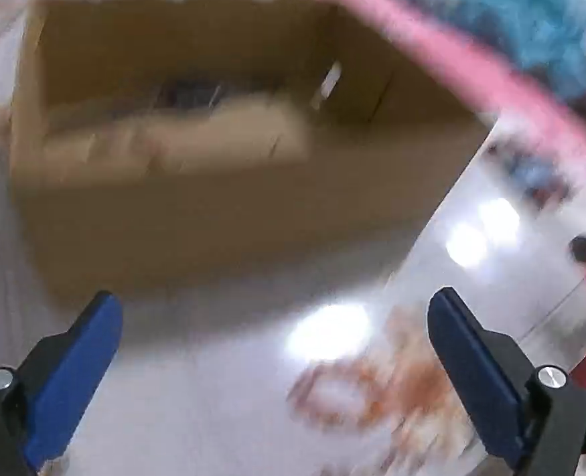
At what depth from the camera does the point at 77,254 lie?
0.177m

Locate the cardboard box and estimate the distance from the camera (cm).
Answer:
(207,173), 16.9 cm

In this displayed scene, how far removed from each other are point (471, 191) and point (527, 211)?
0.208 feet

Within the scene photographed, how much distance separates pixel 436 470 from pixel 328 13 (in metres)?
0.397

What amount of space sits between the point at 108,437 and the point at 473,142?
28.7 centimetres

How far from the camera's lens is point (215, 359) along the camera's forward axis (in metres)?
0.221

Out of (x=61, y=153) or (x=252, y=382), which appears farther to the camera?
(x=61, y=153)

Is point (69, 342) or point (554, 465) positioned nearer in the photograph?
point (554, 465)

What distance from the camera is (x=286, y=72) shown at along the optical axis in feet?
1.324

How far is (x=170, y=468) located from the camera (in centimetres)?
17.7

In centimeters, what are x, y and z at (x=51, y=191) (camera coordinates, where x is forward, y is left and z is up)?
(14.0, 9.4, 1.6)

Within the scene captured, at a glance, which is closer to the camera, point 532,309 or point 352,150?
point 352,150

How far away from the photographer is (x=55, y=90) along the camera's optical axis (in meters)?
0.293

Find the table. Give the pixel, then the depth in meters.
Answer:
(207, 402), 0.204 meters

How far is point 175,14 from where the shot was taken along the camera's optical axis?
0.298 metres

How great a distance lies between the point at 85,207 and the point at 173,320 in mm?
96

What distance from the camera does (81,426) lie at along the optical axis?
174 millimetres

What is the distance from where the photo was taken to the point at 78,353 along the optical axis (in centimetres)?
8.4

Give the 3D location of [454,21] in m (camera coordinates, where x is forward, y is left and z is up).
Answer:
(0.645, -0.306, 0.390)
